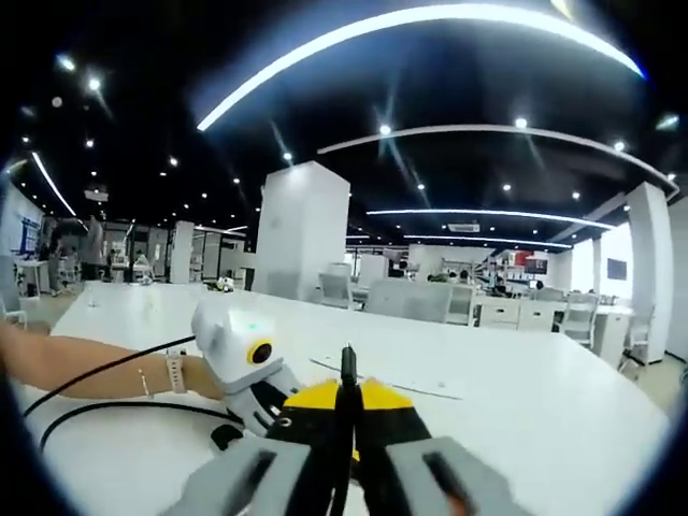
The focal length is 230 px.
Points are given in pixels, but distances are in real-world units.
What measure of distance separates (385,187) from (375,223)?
105.5 centimetres

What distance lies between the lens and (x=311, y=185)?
9.721 feet

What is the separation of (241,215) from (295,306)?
4.591 metres

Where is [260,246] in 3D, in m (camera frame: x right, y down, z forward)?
(-1.343, -0.426, 3.330)

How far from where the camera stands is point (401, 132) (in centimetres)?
222.0

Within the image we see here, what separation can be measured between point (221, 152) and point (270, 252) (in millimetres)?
2004

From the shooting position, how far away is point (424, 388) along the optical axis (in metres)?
0.326

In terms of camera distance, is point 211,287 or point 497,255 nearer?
point 211,287

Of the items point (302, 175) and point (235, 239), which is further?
point (235, 239)

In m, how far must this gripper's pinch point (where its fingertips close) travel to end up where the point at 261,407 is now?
0.121

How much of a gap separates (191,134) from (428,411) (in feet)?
12.929

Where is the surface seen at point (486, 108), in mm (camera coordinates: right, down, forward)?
(1629, -1944, 1720)

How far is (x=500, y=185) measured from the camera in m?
3.283

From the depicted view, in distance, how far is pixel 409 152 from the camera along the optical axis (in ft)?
10.018

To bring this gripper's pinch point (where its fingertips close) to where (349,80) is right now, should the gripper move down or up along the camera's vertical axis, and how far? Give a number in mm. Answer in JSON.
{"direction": "up", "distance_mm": 2144}

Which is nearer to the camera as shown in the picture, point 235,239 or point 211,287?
point 211,287

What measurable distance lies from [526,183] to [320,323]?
4.352 metres

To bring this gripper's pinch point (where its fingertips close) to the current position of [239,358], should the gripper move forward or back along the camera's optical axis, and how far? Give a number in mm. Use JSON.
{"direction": "forward", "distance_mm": 36}

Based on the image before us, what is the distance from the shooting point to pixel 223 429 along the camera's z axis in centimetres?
15.2

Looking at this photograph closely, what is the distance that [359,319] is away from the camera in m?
0.885

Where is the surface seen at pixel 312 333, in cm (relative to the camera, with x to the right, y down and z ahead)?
(-9.9, 17.1, 62.8)

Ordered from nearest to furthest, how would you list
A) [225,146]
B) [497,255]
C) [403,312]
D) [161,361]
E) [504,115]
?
[161,361]
[403,312]
[504,115]
[225,146]
[497,255]

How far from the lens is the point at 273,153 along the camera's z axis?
127.41 inches

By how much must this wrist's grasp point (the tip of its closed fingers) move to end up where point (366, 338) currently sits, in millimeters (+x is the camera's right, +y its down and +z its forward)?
(43, 128, 502)

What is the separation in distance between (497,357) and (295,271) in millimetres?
2759

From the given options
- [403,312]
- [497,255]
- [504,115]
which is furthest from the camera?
[497,255]

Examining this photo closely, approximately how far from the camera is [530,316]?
1.569 meters
